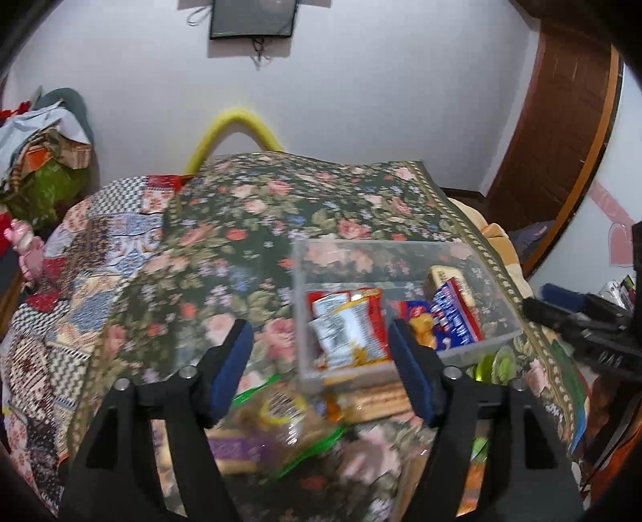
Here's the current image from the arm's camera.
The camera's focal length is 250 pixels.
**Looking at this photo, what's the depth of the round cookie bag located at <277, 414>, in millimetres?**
166 millimetres

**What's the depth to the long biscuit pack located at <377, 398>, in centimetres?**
18.7 centimetres

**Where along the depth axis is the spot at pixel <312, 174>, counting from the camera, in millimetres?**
599 millimetres

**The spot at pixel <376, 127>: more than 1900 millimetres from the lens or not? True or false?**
False

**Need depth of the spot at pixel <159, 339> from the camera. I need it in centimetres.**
23.4 centimetres

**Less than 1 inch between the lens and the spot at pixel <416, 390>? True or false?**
False

